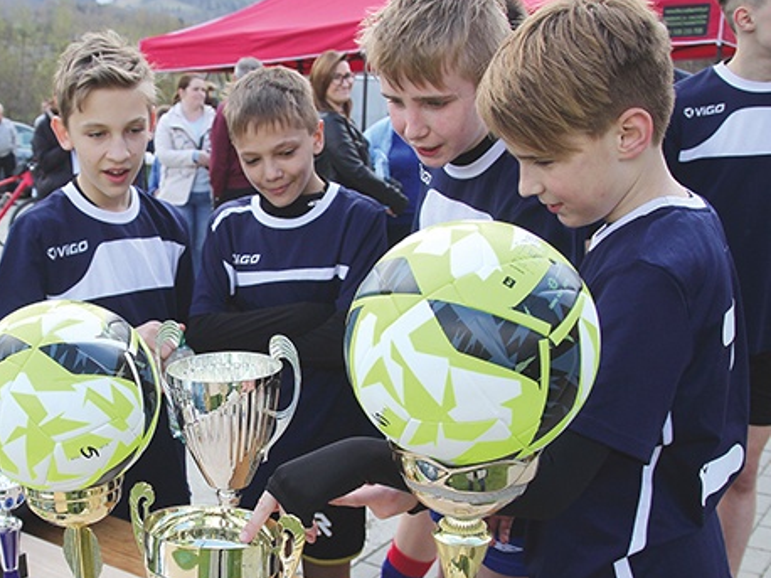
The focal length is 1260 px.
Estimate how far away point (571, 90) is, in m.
1.407
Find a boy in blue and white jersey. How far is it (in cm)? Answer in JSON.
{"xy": [293, 280], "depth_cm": 218.7}
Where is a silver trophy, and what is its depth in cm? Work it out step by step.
Position in the image: (228, 408)
Edges: (224, 353), (234, 506)
Apparent size = √((234 − 224)² + (506 − 353)²) = 153 px
Real size ≈ 18.3 cm
Distance = focal length × real size ÷ apparent size = 1260 × 18.3 ÷ 153 = 150.7 cm
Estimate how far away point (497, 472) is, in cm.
128.5
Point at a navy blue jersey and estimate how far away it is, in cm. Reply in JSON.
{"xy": [654, 444], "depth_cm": 138.2}
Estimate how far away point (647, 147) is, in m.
1.454
